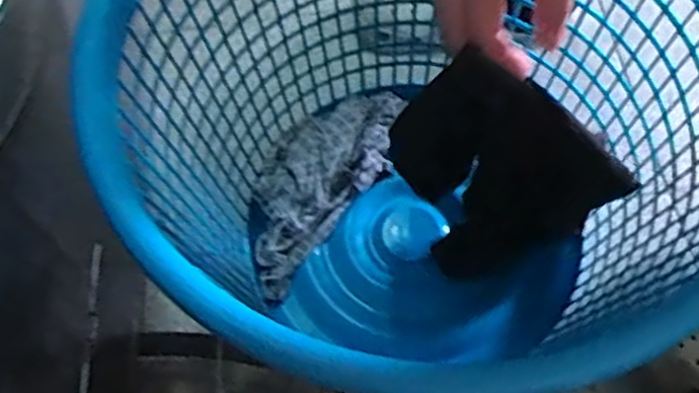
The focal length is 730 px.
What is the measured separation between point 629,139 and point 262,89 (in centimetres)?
33.9

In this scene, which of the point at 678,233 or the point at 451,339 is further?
the point at 451,339

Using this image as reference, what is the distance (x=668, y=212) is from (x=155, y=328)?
46.5 centimetres

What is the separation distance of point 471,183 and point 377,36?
19.5 cm

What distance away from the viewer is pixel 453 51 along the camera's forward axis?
47.9 centimetres

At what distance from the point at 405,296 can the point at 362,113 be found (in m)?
0.189

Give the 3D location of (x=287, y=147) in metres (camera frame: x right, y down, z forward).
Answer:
(-0.065, -0.051, 0.765)

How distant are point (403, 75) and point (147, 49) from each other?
33.2 centimetres

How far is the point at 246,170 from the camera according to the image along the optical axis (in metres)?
0.726

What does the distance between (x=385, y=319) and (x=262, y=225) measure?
152mm

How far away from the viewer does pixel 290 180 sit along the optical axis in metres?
0.728

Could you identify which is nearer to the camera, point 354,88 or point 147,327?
point 147,327

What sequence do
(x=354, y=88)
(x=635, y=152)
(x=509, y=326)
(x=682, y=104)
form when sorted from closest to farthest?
(x=682, y=104) → (x=635, y=152) → (x=509, y=326) → (x=354, y=88)

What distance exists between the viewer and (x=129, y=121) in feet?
1.613

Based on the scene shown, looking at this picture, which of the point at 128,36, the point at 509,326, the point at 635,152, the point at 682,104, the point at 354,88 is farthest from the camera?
the point at 354,88

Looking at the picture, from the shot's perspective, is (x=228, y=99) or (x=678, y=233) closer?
(x=678, y=233)

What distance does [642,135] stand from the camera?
0.623 m

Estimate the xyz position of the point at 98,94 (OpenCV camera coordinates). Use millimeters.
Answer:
(-155, -63, 455)

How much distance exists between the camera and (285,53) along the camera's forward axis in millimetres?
704

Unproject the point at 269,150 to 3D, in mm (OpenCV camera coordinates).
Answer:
(-82, -47, 754)

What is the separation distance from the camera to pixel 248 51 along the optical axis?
665 mm

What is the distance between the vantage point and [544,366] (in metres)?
0.380

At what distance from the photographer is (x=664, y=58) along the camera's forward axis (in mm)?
582
